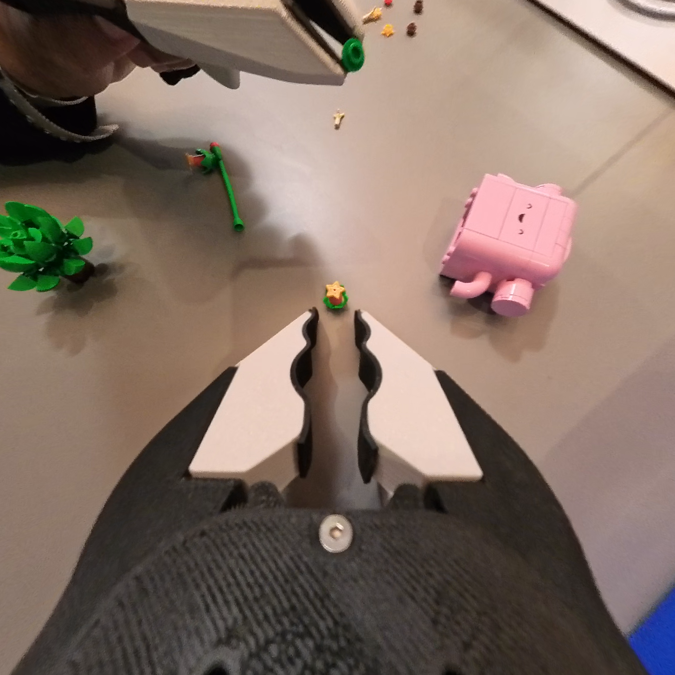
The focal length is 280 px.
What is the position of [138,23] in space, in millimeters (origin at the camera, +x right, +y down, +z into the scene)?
(-59, -93, 84)

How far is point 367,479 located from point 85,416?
152mm

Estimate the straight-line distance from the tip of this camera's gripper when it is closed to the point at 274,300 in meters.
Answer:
0.04

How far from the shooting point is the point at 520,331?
0.15 metres

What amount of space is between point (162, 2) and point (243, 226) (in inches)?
3.98

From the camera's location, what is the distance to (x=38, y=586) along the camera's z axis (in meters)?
0.13

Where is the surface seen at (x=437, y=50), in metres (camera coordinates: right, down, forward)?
(0.078, -0.224, 0.221)

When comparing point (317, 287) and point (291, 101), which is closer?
point (317, 287)

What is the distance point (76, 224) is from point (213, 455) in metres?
0.18

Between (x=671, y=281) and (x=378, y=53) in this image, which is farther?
(x=378, y=53)

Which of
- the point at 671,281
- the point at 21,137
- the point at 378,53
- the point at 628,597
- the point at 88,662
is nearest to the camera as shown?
the point at 88,662

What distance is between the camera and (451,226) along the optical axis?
0.18m

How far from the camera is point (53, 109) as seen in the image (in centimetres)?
18.0

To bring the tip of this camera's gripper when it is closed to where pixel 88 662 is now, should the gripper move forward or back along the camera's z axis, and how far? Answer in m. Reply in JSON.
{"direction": "back", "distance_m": 0.115}

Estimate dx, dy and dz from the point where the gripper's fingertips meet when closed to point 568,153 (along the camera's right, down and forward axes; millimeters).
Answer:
(152, -107, 34)

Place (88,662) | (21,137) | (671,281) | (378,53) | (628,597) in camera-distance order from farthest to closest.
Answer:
(378,53), (21,137), (671,281), (628,597), (88,662)

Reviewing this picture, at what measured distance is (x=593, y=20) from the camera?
8.50 inches

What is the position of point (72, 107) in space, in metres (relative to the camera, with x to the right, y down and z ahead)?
(-0.175, -0.152, 0.187)

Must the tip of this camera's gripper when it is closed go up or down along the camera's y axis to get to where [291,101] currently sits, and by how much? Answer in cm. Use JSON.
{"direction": "up", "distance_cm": 16.3}

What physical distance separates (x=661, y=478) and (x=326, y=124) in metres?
0.28

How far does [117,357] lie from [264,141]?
173 millimetres

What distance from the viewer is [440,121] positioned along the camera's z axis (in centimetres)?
20.0

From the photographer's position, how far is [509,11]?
9.05 inches

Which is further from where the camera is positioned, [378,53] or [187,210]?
[378,53]

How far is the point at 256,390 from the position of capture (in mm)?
85

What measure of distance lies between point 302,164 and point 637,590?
0.924 ft

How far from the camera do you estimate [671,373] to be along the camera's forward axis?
14.4 cm
